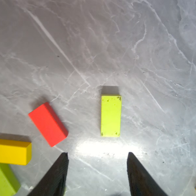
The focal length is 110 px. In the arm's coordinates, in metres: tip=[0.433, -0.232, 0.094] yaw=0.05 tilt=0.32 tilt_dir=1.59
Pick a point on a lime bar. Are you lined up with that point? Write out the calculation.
Lime bar: at (110, 116)
Where the gripper would land: (95, 120)
Offset right in the picture ≈ 0.023 m
Offset up in the picture ≈ 0.012 m
Picture right, in the arm's axes = (cos(yaw), sin(yaw)) = (cos(0.05), sin(0.05)) = (0.999, 0.050)
Picture up, in the arm's axes = (-sin(yaw), cos(yaw)) = (-0.050, 0.999)
Move = offset right × picture right + offset up × picture up = 0.023 × (0.999, 0.050) + 0.012 × (-0.050, 0.999) = (0.022, 0.013) m
New position = tip + move = (0.433, -0.232) + (0.022, 0.013) = (0.455, -0.219) m
Distance to move = √(0.022² + 0.013²) = 0.026 m
Lined up (within 0.02 m)? 0.026 ≥ 0.02, so no
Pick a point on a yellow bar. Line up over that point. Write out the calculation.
Yellow bar: at (9, 151)
Where the gripper would land: (95, 120)
Offset right in the picture ≈ -0.136 m
Offset up in the picture ≈ -0.043 m
Picture right, in the arm's axes = (cos(yaw), sin(yaw)) = (cos(0.05), sin(0.05)) = (0.999, 0.050)
Picture up, in the arm's axes = (-sin(yaw), cos(yaw)) = (-0.050, 0.999)
Move = offset right × picture right + offset up × picture up = -0.136 × (0.999, 0.050) + (-0.043) × (-0.050, 0.999) = (-0.134, -0.050) m
New position = tip + move = (0.433, -0.232) + (-0.134, -0.050) = (0.299, -0.282) m
Distance to move = √((-0.134)² + (-0.050)²) = 0.143 m
Lined up before the move (within 0.02 m)? 0.143 ≥ 0.02, so no
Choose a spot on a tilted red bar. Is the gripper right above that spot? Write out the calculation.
Tilted red bar: at (48, 124)
Where the gripper would land: (95, 120)
Offset right in the picture ≈ -0.072 m
Offset up in the picture ≈ 0.001 m
Picture right, in the arm's axes = (cos(yaw), sin(yaw)) = (cos(0.05), sin(0.05)) = (0.999, 0.050)
Picture up, in the arm's axes = (-sin(yaw), cos(yaw)) = (-0.050, 0.999)
Move = offset right × picture right + offset up × picture up = -0.072 × (0.999, 0.050) + 0.001 × (-0.050, 0.999) = (-0.072, -0.003) m
New position = tip + move = (0.433, -0.232) + (-0.072, -0.003) = (0.361, -0.235) m
Distance to move = √((-0.072)² + (-0.003)²) = 0.072 m
Lined up (within 0.02 m)? 0.072 ≥ 0.02, so no
